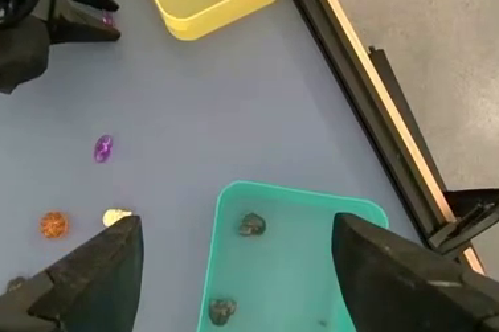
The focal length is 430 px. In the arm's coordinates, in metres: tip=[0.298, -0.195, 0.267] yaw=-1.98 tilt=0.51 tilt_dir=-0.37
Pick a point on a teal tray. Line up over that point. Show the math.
Teal tray: at (283, 289)
Going straight down, the gripper lands at: (214, 236)
Offset right in the image ≈ 0.060 m
Offset up in the image ≈ -0.045 m
Image right, in the arm's axes = (cos(yaw), sin(yaw)) = (cos(-1.98), sin(-1.98)) = (-0.398, -0.917)
Image up, in the arm's axes = (-sin(yaw), cos(yaw)) = (0.917, -0.398)
Move = offset right × image right + offset up × image up = 0.060 × (-0.398, -0.917) + (-0.045) × (0.917, -0.398) = (-0.065, -0.037) m
Target = tip + move = (0.298, -0.195) + (-0.065, -0.037) = (0.233, -0.232) m
Distance to move = √((-0.065)² + (-0.037)²) = 0.075 m
Lined up before moving (within 0.02 m)? 0.075 ≥ 0.02, so no
